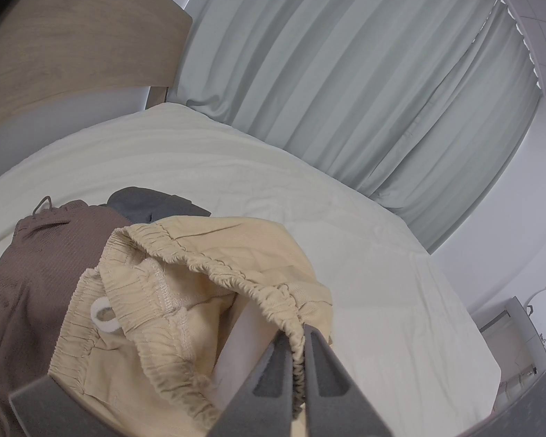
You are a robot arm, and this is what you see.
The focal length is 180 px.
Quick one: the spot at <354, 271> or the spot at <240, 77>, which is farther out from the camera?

the spot at <240, 77>

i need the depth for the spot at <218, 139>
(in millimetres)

678 mm

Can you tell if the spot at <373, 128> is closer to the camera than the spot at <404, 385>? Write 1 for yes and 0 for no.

0

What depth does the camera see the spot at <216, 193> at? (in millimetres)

392 mm

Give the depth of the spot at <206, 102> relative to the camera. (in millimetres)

876 mm

